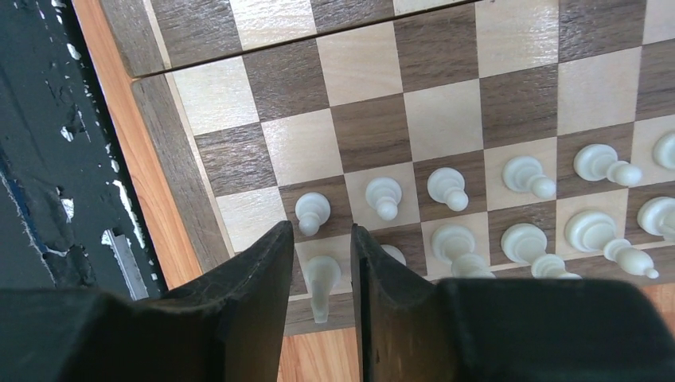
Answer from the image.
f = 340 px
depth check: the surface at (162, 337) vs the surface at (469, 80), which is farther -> The surface at (469, 80)
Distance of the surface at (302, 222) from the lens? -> 15.7 cm
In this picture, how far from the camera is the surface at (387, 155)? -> 14.9 cm
